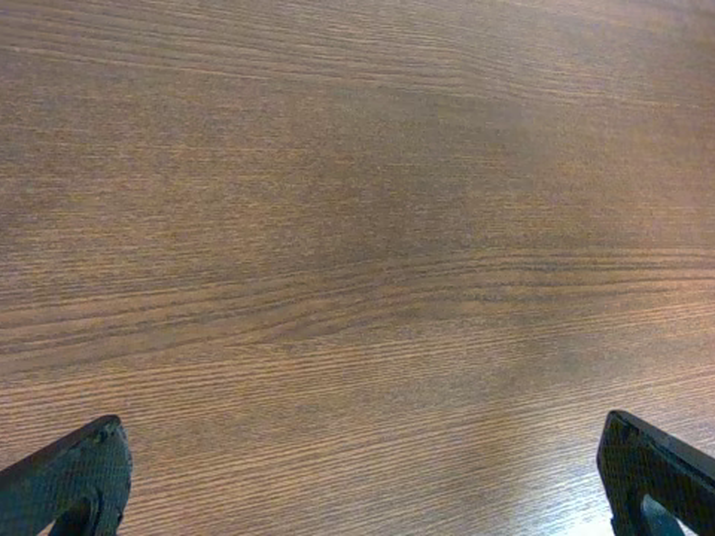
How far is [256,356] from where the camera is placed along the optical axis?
256mm

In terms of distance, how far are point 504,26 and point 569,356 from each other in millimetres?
288

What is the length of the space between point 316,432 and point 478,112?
0.868 ft

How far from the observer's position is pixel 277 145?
0.990 feet

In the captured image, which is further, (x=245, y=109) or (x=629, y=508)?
(x=245, y=109)

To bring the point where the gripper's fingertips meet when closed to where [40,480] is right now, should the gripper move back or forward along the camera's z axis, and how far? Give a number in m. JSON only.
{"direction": "back", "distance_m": 0.024}

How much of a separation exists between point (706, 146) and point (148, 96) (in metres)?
0.502

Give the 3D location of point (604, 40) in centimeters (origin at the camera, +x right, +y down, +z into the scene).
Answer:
(24.2, -22.3, 46.5)

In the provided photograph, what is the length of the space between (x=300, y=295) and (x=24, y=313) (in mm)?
132

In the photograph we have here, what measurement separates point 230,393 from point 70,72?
20.0 cm

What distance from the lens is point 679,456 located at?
72mm

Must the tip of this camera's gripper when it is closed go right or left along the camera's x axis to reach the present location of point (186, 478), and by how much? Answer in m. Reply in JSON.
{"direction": "left", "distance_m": 0.081}

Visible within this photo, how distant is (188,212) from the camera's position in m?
0.269

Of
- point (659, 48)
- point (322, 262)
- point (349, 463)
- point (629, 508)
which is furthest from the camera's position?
point (659, 48)

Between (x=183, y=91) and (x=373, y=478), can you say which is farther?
(x=183, y=91)

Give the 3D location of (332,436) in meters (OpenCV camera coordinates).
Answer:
(-0.013, 0.089, 0.255)

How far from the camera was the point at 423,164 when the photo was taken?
336mm

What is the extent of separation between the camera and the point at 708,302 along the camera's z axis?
1.284 ft

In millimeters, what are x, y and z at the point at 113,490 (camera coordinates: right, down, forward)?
(-45, 41, 90)

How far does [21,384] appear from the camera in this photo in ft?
0.712

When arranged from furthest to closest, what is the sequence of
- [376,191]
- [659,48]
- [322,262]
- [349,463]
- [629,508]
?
[659,48], [376,191], [322,262], [349,463], [629,508]

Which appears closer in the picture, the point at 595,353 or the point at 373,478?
the point at 373,478

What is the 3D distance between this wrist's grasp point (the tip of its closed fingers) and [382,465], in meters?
0.179

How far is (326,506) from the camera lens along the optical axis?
0.797 ft

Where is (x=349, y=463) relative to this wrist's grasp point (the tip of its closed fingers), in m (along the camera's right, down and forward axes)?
(-0.006, 0.069, 0.158)

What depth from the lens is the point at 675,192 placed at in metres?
0.425

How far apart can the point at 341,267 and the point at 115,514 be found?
0.678 ft
